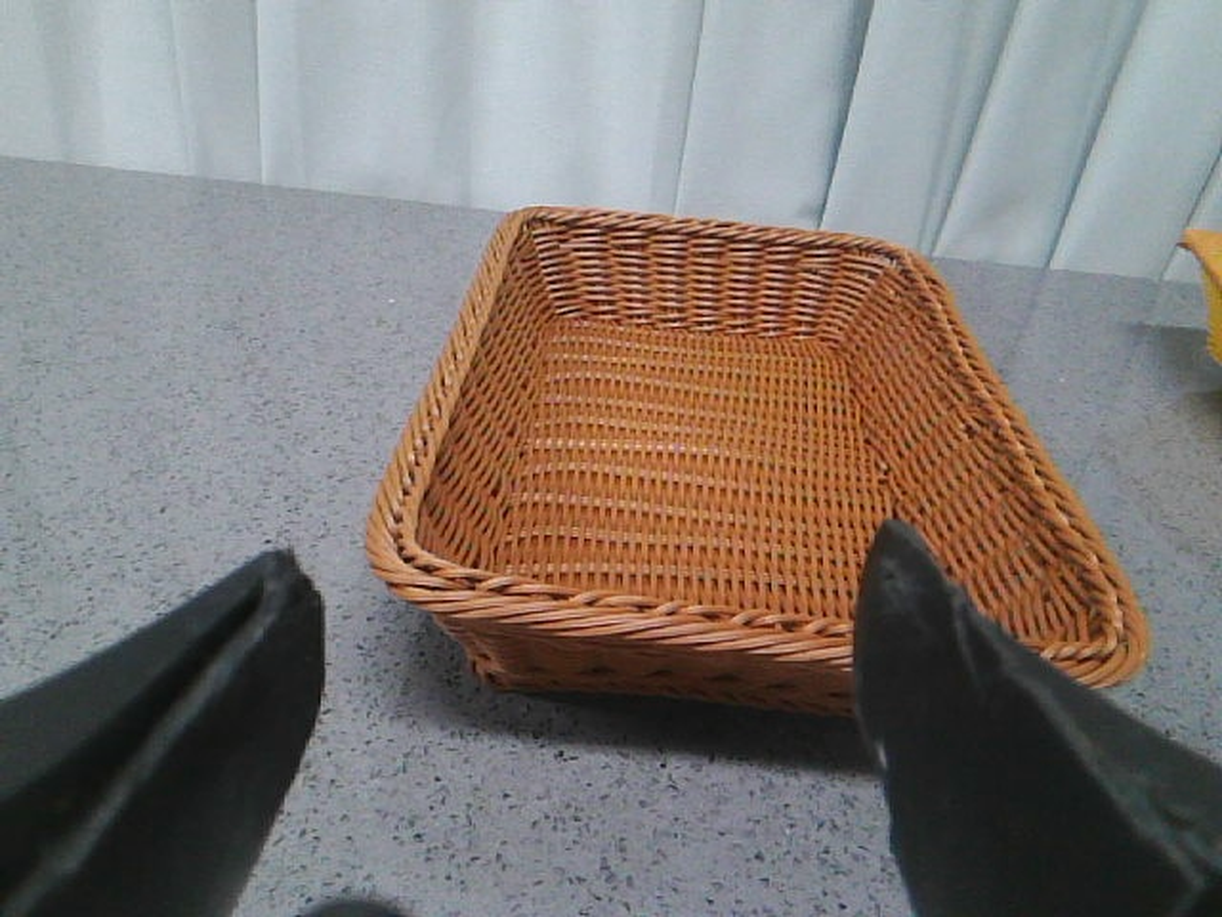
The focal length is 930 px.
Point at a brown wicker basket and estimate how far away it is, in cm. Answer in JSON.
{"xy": [669, 430], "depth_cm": 45.6}
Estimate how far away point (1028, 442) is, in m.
0.372
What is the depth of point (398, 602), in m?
0.352
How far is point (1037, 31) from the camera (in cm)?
65.8
